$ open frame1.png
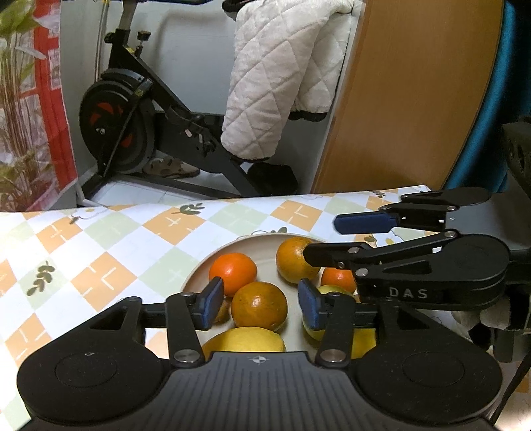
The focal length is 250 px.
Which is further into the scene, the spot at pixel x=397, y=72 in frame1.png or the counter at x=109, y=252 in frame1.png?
the spot at pixel x=397, y=72 in frame1.png

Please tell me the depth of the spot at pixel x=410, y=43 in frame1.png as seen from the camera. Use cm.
30.9 centimeters

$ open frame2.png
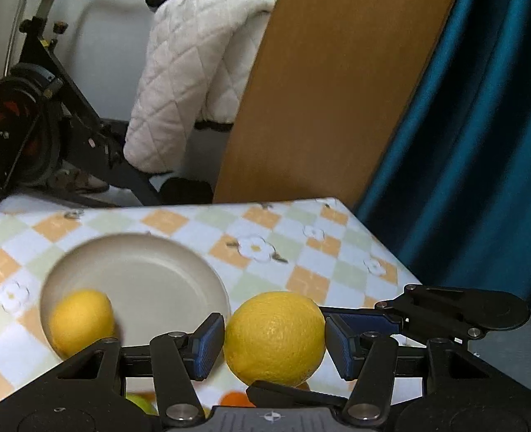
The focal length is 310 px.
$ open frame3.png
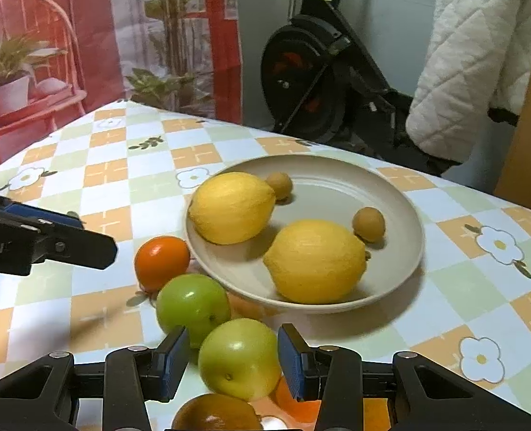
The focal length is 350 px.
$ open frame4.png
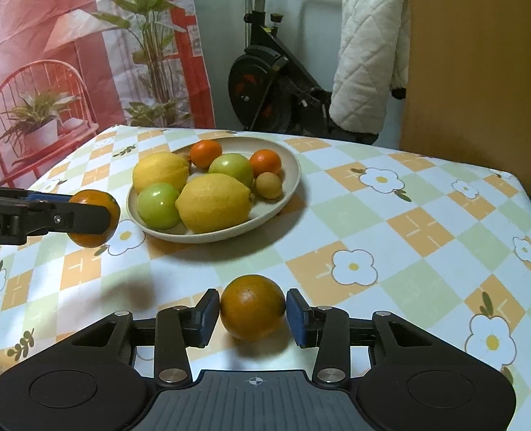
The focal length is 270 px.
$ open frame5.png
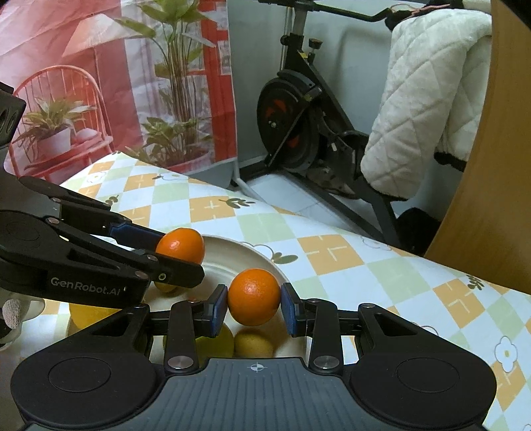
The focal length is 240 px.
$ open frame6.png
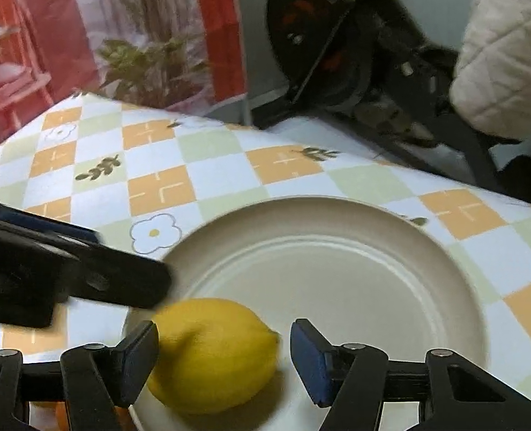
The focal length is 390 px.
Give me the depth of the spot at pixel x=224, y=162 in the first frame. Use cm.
93.1 centimeters

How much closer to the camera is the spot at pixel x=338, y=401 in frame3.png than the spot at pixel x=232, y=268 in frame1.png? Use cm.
13.4 centimeters

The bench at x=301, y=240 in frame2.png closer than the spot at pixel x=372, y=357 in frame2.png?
no

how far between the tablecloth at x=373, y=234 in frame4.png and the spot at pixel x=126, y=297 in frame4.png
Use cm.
23.1 centimeters

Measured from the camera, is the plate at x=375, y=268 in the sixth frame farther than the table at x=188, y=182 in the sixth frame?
no

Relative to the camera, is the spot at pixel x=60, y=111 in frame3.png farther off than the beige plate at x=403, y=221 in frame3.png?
yes

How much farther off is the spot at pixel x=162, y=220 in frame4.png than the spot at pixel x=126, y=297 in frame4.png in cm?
3.6 centimeters

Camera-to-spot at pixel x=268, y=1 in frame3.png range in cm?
134.9 centimeters

